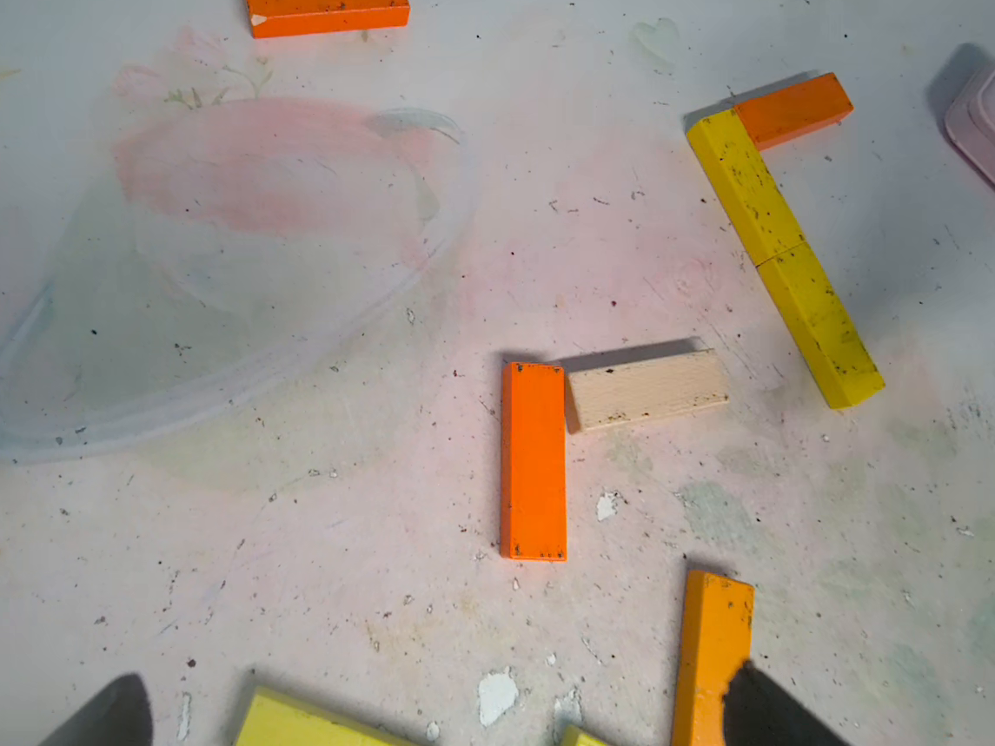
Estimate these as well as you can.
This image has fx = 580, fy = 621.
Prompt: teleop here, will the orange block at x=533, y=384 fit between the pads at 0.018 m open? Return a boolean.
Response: false

